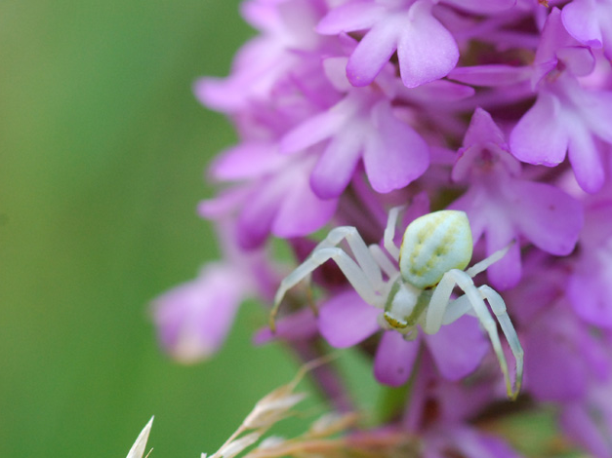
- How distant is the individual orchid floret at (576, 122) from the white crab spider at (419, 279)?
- I get 0.014 metres.
